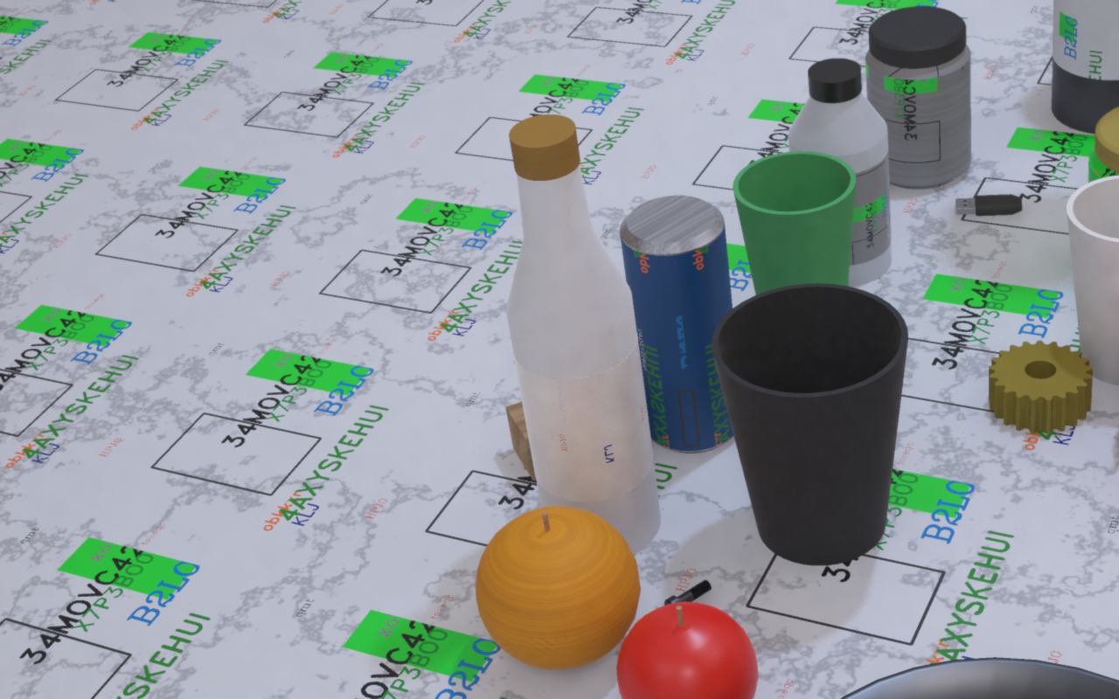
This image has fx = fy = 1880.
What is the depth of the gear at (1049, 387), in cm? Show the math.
True span ≈ 5.2 cm
Edge pixels: (989, 387), (1091, 387)
Span in pixels = 1091 − 989 = 102 px
Depth = focal length × true span / span in pixels = 1880 × 5.2 / 102 = 95.8 cm
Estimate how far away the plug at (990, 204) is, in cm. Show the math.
True span ≈ 3.9 cm
Edge pixels: (955, 204), (1021, 204)
Span in pixels = 1021 − 955 = 66 px
Depth = focal length × true span / span in pixels = 1880 × 3.9 / 66 = 111.1 cm
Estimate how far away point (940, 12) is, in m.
1.165
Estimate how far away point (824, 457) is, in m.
0.871
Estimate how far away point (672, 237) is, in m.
0.933
